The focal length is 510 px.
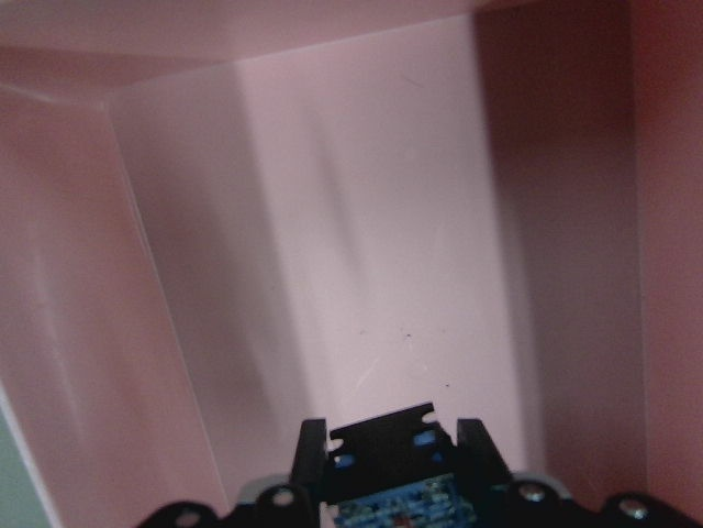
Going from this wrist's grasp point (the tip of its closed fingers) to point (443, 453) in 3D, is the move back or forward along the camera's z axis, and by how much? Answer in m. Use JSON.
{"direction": "back", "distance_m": 0.032}

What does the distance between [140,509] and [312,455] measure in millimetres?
99

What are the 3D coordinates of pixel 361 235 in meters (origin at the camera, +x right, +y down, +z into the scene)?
(0.004, -0.013, 0.225)

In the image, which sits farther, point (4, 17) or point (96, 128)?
point (96, 128)

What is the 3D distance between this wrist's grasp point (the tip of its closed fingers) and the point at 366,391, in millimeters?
83

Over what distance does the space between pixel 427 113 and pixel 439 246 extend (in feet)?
0.187

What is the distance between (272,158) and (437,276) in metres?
0.089

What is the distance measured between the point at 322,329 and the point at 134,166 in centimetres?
10.8

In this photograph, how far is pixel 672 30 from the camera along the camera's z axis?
0.191 metres

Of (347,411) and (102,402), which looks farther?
(347,411)

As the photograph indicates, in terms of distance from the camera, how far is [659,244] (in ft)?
0.719

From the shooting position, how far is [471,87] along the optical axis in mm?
209

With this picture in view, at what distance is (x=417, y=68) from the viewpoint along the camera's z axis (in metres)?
0.207

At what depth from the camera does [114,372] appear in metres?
0.190

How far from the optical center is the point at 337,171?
218mm

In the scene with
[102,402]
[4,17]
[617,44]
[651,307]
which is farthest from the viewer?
[651,307]

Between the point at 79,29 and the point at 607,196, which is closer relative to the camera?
the point at 79,29

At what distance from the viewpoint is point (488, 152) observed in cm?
21.6

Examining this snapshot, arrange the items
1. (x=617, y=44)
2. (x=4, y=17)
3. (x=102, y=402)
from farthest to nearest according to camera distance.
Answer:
(x=617, y=44) → (x=102, y=402) → (x=4, y=17)

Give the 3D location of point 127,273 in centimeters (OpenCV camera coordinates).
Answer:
(-9.3, 0.3, 21.1)

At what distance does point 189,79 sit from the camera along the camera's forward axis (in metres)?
0.208

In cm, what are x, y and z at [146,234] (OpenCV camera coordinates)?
(-9.1, -1.4, 22.4)

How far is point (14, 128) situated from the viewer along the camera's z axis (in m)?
0.160

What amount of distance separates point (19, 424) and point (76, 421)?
0.077 feet

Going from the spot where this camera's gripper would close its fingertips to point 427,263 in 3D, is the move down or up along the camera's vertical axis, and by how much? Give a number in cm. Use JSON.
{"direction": "up", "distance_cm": 5.9}

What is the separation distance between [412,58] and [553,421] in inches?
7.12

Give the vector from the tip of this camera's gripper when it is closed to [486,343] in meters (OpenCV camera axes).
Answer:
(0.050, -0.022, 0.077)
